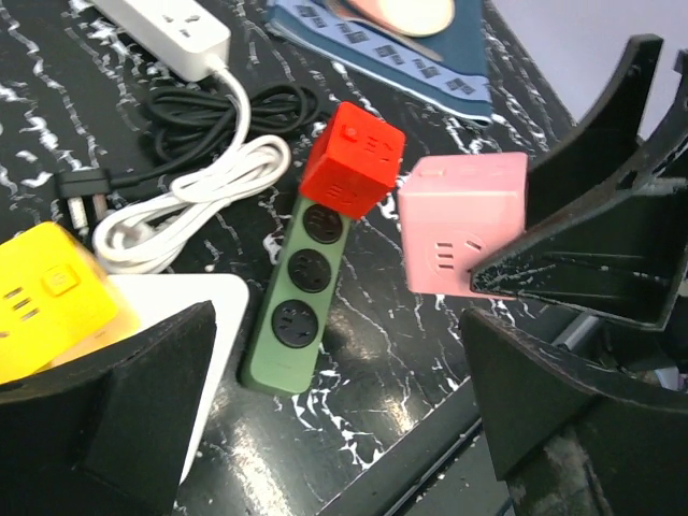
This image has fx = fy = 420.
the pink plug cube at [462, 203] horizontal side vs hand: Right.
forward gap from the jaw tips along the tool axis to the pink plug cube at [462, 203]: 66mm.
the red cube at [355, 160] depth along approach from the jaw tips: 176mm.
